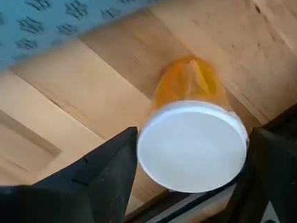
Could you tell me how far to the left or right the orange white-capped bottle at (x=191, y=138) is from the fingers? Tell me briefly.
0.4 centimetres to the left, roughly.
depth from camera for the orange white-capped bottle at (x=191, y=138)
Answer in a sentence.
I'd say 9.3 centimetres.
